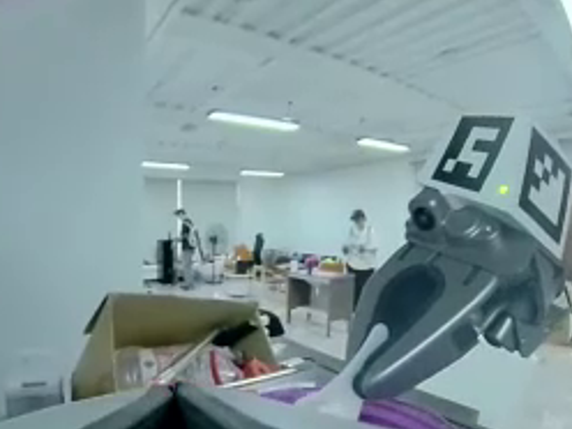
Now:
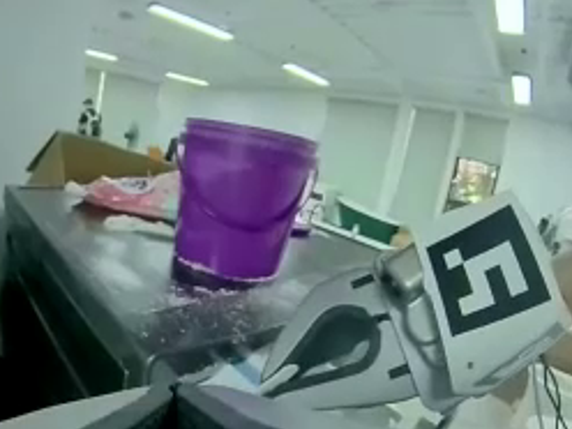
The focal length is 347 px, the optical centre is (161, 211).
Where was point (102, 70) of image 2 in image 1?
[177, 178]
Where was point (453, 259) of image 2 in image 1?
moved
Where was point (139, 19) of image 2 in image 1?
[202, 128]
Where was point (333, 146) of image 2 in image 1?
hidden
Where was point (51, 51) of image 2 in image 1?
[104, 192]
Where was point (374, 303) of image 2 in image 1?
moved
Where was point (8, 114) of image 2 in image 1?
[64, 265]
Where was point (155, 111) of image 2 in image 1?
[236, 210]
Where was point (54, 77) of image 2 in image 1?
[110, 218]
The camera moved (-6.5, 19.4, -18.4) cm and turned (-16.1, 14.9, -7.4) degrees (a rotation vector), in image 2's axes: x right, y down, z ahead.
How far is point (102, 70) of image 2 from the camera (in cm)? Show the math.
In image 1: (177, 178)
Lens distortion: too large to triangulate
Depth ≈ 603.6 cm
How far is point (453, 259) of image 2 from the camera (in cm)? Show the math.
In image 1: it moved, so can't triangulate
Depth ≈ 14.7 cm
